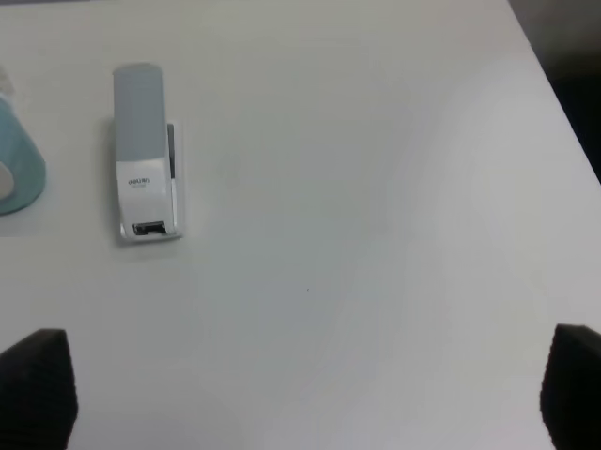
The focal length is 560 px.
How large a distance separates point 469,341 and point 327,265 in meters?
0.116

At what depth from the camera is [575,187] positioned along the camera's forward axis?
0.480m

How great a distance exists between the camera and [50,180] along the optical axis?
482 millimetres

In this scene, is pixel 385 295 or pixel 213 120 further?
pixel 213 120

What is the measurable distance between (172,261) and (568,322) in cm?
29.5

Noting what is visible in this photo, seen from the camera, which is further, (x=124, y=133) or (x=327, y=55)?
(x=327, y=55)

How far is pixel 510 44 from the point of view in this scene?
0.591 m

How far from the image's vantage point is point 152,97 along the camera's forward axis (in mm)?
438

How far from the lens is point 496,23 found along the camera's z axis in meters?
0.613

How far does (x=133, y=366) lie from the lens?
0.387 meters

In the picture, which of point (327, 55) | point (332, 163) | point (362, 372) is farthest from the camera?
point (327, 55)

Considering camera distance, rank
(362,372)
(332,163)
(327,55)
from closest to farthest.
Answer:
(362,372) → (332,163) → (327,55)

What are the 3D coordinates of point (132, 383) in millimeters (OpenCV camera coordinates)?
(-110, 104, 380)

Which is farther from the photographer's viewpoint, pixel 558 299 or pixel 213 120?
pixel 213 120

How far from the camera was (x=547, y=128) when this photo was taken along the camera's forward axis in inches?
20.49

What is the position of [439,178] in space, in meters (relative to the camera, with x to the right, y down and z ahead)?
(0.122, -0.043, 0.486)

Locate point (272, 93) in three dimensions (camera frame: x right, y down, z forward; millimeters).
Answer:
(-25, -131, 547)

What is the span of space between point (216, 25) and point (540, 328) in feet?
1.435

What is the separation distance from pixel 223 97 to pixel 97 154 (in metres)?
0.129

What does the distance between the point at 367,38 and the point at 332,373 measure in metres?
0.368

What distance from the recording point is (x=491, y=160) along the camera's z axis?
49.8 cm

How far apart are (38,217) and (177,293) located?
138 millimetres

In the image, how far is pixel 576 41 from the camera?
3.148 ft
